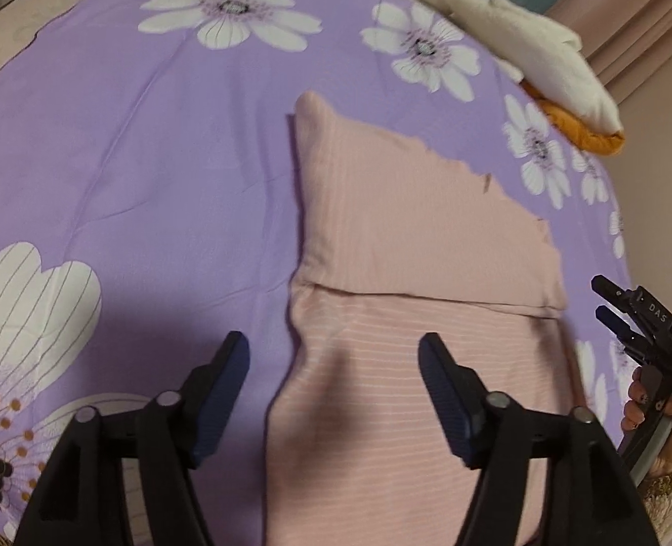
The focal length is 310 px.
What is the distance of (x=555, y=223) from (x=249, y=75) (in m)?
0.498

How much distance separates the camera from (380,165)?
0.255m

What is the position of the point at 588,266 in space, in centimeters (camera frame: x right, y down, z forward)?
(48.5, -0.5, 45.2)

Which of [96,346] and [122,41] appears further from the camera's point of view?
[122,41]

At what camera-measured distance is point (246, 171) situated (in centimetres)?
19.6

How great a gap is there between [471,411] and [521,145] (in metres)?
0.555

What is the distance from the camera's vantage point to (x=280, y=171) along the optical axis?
0.208 meters

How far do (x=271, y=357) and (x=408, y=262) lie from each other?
115mm

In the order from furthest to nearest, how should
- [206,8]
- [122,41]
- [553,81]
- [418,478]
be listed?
[553,81], [206,8], [122,41], [418,478]

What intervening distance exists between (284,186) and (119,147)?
0.396 ft

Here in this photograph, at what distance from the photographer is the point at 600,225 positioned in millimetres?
594

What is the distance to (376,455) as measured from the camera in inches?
6.02

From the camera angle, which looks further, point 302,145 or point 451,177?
point 451,177

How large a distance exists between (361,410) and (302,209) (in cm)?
13.2

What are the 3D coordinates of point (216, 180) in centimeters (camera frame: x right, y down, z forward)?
(-7.7, -5.8, 18.3)

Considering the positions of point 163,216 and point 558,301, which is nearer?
point 163,216

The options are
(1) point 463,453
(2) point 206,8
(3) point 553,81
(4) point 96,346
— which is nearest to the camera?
(1) point 463,453

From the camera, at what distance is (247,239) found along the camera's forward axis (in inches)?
7.00

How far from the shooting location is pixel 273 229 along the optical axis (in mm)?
188

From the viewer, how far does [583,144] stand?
1.811 ft

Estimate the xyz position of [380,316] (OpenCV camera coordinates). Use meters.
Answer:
(0.028, 0.027, 0.192)

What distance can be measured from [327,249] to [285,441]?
10.6 centimetres

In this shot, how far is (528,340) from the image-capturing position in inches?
10.34
